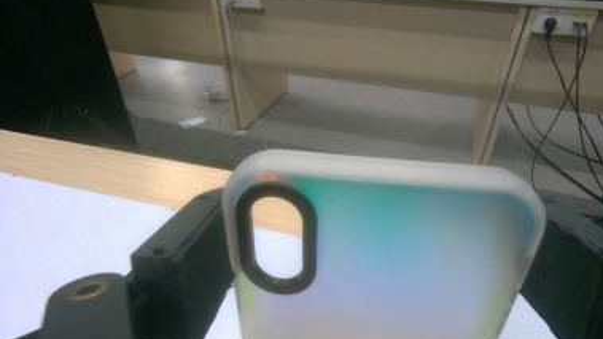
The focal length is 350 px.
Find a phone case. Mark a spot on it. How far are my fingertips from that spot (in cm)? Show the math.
Where the fingertips would meet: pixel (364, 202), depth ≈ 11.2 cm
Phone case: pixel (422, 233), depth ≈ 7.5 cm
Forward = object depth − fingertip depth = 7.5 − 11.2 = -3.7 cm
Right of the fingertips ≈ 0.9 cm
Down from the fingertips ≈ 0.5 cm
Distance = √(forward² + right² + down²) = √((-3.7)² + 0.9² + 0.5²) = 3.8 cm
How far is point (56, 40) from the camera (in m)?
1.114
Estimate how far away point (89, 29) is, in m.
1.091
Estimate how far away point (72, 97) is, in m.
1.228
